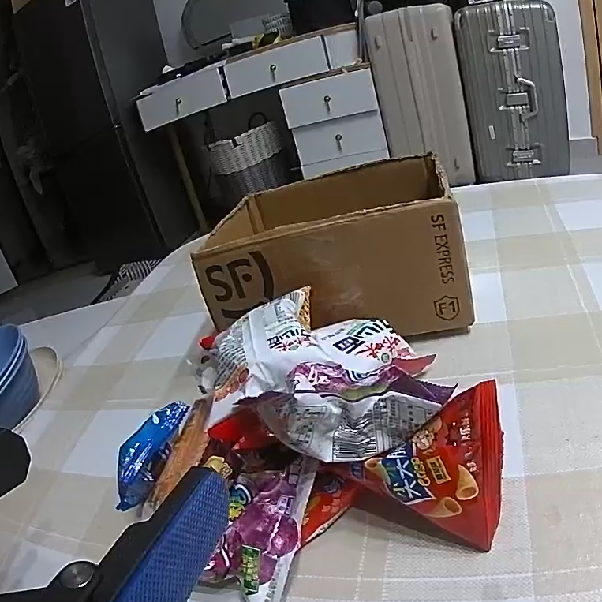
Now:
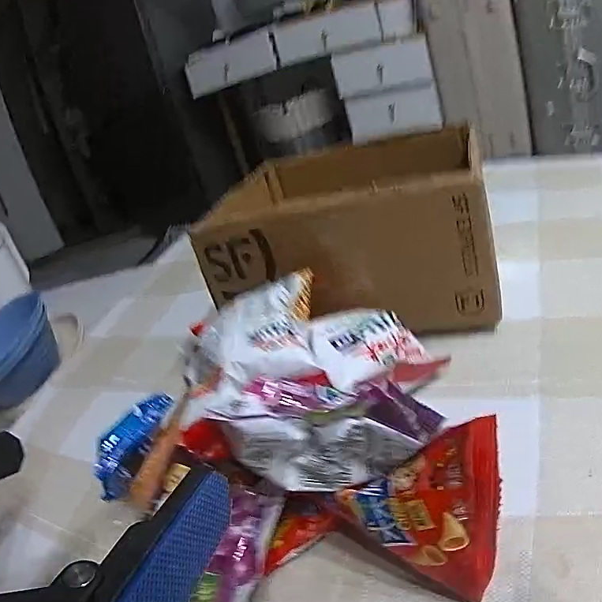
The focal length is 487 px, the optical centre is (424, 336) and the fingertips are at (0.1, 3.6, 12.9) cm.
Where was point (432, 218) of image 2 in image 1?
[414, 235]
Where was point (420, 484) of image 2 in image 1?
[438, 442]
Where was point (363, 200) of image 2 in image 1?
[351, 222]
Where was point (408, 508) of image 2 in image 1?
[429, 464]
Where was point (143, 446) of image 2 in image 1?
[163, 450]
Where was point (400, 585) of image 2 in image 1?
[416, 543]
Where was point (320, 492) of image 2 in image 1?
[350, 462]
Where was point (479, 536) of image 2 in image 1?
[487, 486]
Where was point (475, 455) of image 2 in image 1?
[482, 414]
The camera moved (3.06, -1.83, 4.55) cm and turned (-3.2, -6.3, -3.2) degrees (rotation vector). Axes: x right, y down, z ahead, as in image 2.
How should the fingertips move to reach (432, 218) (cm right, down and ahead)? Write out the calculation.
Same point in image 1: (414, 235)
Lens distortion: small
Corrected for the turn = (414, 235) rotated by (3.2, 6.3, 3.2) degrees = (474, 207)
Parallax in x = 474 - 432 = 42 px
Pixels from centre = 474 - 424 = 50 px
Depth = (focal length * move right - pixels from centre * move ahead) / parallax = (487 * 3.06 - 50 * 4.55) / 42 = (1490.22 - 227.5) / 42 = 1262.72 / 42 = 30.1 cm
Right of the camera = (x - centre x) * depth / focal length = (432 - 424) * 30.1 / 487 = 0.5 cm
Down from the camera = (y - centre y) * depth / focal length = (218 - 336) * 30.1 / 487 = -7.3 cm
From the fingertips = (right, down, depth) - fingertips = (0.5, -7.3, 30.1) - (0.1, 3.6, 12.9) = (0.4, -10.9, 17.2) cm
Is that point where the fingertips would close? no
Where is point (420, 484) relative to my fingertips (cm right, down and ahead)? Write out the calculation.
Same point in image 1: (438, 442)
Lens distortion: small
Corrected for the turn = (438, 442) rotated by (3.2, 6.3, 3.2) degrees = (486, 417)
Parallax in y = 417 - 484 = -67 px
Pixels from centre = 417 - 336 = 81 px
Depth = (focal length * move down - pixels from centre * move ahead) / parallax = (487 * (-1.83) - 81 * 4.55) / (-67) = (-891.21 - 368.55) / (-67) = -1259.76 / (-67) = 18.8 cm
Right of the camera ≈ -0.2 cm
Down from the camera ≈ 5.9 cm
From the fingertips = (right, down, depth) - fingertips = (-0.2, 5.9, 18.8) - (0.1, 3.6, 12.9) = (-0.3, 2.3, 5.9) cm
Is that point where the fingertips would close? no
